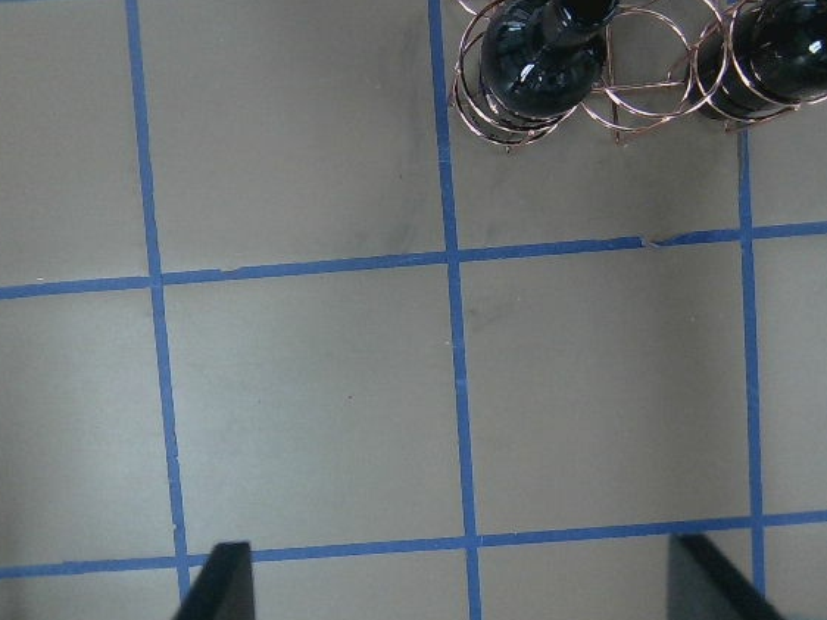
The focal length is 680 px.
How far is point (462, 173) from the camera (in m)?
0.548
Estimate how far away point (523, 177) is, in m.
0.548
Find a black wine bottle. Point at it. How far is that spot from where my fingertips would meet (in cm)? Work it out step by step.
Where the fingertips would meet: pixel (456, 551), depth ≈ 16.0 cm
Black wine bottle: pixel (543, 53), depth ≈ 35.8 cm
Forward = object depth - fingertip depth = 35.8 - 16.0 = 19.8 cm
Right of the fingertips ≈ 5.9 cm
Down from the fingertips ≈ -18.8 cm
Straight-line distance = sqrt(forward^2 + right^2 + down^2) = sqrt(19.8^2 + 5.9^2 + (-18.8)^2) = 27.9 cm
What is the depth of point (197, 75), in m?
0.547
